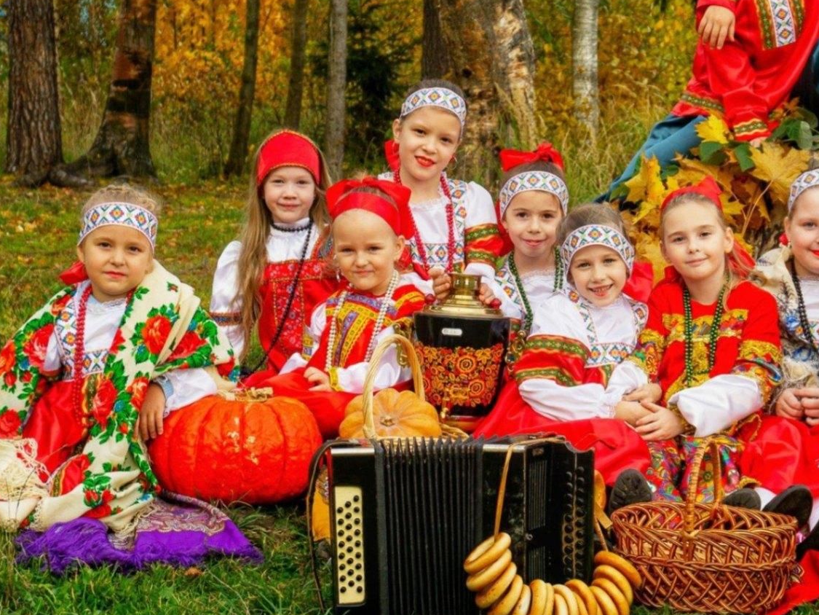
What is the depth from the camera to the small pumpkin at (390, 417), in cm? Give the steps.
Edges: (339, 426), (441, 424)
Actual size across the line of sight ≈ 37.0 cm
Size in pixels = √((441 - 339)² + (426 - 424)²) = 102 px
Focal length ≈ 1280 px
Distance = focal length × actual size / size in pixels = 1280 × 37.0 / 102 = 464.3 cm
